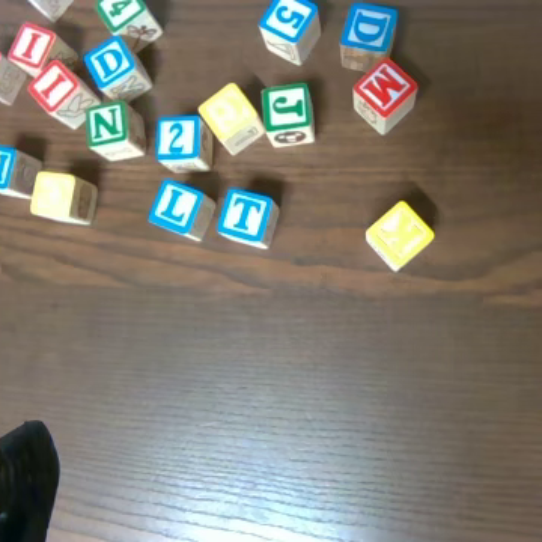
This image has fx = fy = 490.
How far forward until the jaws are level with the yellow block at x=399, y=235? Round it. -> 20 centimeters
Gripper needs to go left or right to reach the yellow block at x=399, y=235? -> Right
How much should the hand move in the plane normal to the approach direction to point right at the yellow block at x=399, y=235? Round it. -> Right: 7 centimeters; down: 3 centimeters
